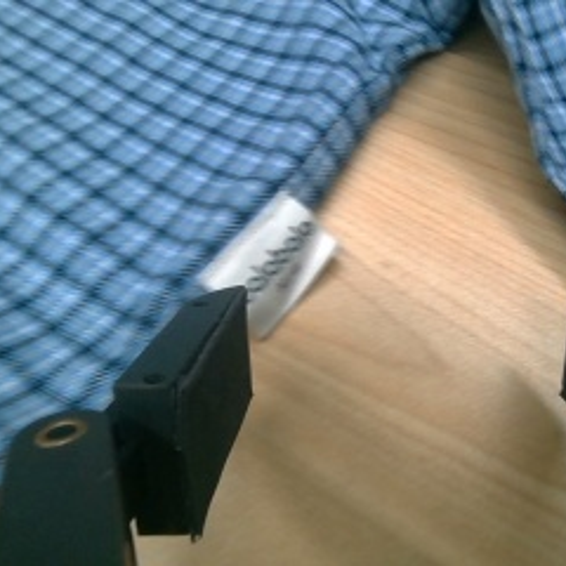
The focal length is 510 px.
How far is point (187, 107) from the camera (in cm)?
16.2
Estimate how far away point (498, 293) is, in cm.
13.5
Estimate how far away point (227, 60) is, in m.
0.17
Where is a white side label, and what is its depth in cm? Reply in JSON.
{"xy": [272, 265], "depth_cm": 13.2}
